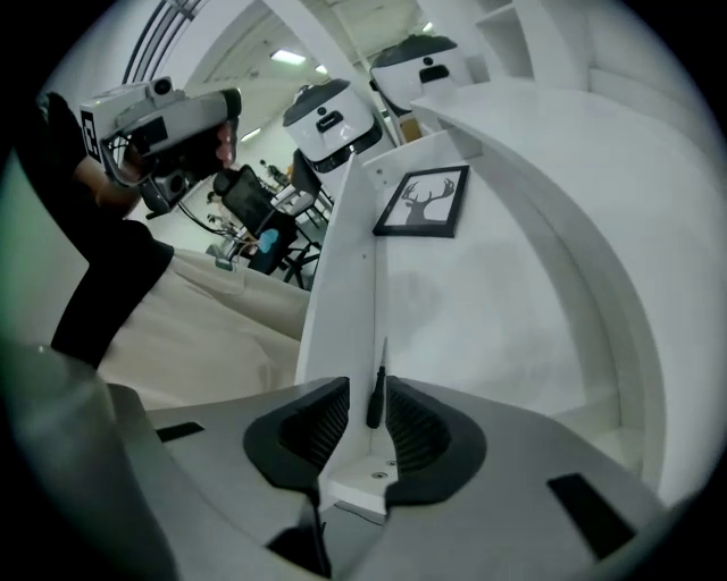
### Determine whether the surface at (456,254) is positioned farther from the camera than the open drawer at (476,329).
yes

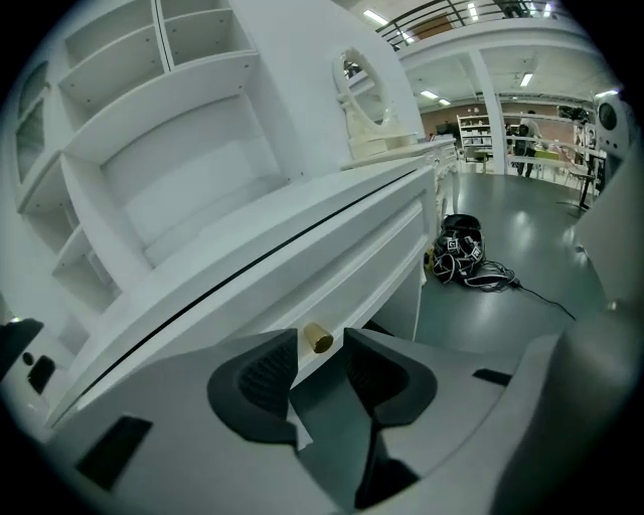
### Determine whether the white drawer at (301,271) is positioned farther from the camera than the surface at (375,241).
no

